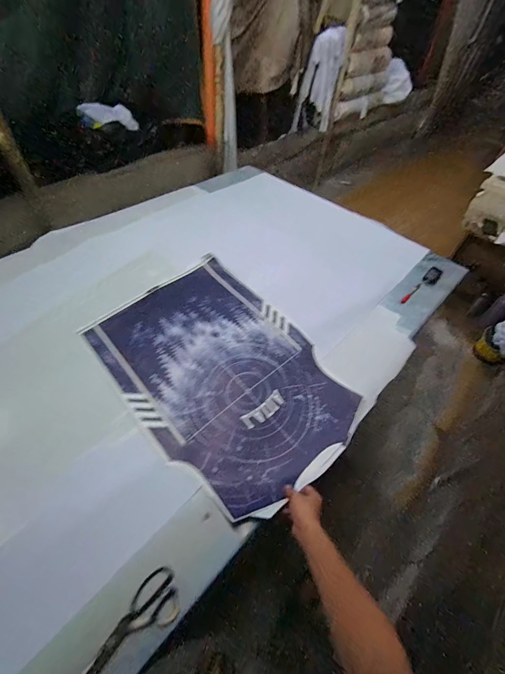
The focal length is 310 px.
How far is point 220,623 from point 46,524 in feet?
1.263

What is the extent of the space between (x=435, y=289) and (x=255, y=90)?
2.075 m

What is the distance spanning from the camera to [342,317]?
0.991 meters

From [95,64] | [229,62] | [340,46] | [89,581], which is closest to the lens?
[89,581]

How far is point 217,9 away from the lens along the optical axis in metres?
1.420

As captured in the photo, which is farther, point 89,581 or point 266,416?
point 266,416

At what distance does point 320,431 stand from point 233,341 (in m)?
0.336

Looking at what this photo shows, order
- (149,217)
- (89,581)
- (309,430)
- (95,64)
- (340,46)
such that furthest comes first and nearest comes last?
(340,46) > (95,64) > (149,217) > (309,430) > (89,581)

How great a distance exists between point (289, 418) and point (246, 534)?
268 mm

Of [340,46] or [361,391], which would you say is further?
[340,46]

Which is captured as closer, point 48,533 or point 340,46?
point 48,533

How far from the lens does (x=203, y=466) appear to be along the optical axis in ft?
2.257

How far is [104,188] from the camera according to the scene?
1734 millimetres

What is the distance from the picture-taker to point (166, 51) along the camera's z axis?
163.7 centimetres

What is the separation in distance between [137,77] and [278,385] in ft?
6.041

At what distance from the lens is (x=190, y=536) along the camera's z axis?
615mm

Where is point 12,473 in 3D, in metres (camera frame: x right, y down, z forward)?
(-0.504, 0.286, 0.644)

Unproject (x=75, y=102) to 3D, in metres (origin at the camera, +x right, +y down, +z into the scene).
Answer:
(-0.859, -1.132, 1.485)

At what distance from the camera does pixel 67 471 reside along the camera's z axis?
67.4 cm

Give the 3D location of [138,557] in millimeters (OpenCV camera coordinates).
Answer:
(-218, 422, 588)

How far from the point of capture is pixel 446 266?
115.1cm

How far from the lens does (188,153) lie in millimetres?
1875

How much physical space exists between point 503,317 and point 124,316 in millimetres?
2008
